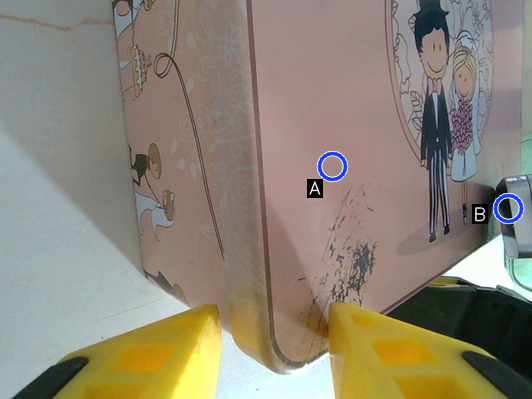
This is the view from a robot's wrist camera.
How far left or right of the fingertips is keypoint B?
Right by 0.124 m.
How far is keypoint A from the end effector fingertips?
0.047 m.
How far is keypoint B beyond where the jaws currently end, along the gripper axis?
0.082 m.
